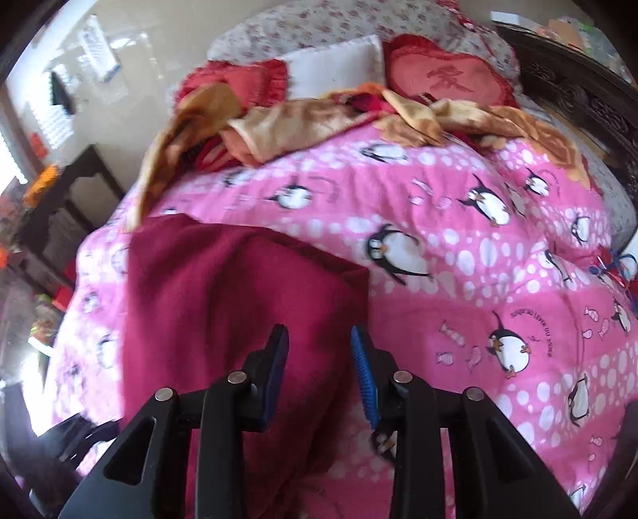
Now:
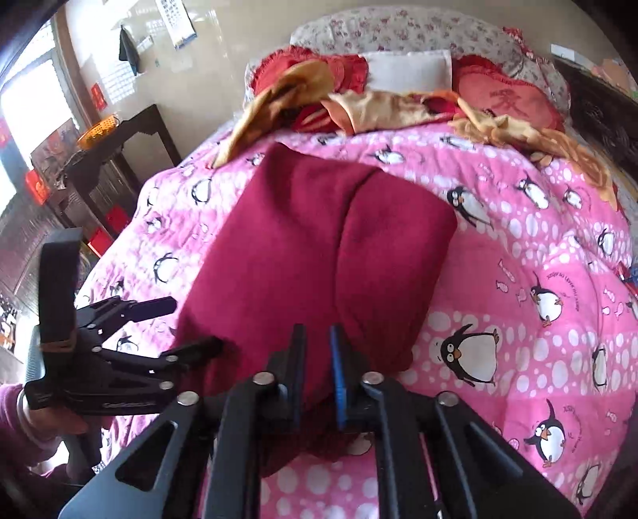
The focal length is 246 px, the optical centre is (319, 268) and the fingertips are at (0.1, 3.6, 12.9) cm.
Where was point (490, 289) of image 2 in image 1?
[428, 366]
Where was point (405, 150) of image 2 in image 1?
[313, 180]
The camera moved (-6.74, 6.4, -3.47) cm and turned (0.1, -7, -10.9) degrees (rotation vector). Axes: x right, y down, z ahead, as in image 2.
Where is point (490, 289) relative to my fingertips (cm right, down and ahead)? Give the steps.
Same point in image 1: (428, 366)
Lens distortion: too large to triangulate
Depth ≈ 17.2 cm
Right of the camera ≈ 14.5 cm
Down from the camera ≈ 1.8 cm
From the fingertips = (right, down, depth) − fingertips = (14.5, 1.8, 17.2) − (0.1, 3.6, 12.9) = (14.4, -1.8, 4.3) cm
Between the fingers? no
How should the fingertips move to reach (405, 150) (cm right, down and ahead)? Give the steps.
Same point in image 1: (313, 180)
Lens distortion: too large to triangulate
Depth ≈ 27.0 cm
Right of the camera ≈ 10.7 cm
Down from the camera ≈ -14.8 cm
From the fingertips = (right, down, depth) − fingertips = (10.7, -14.8, 27.0) − (0.1, 3.6, 12.9) = (10.6, -18.4, 14.1) cm
Between the fingers? no
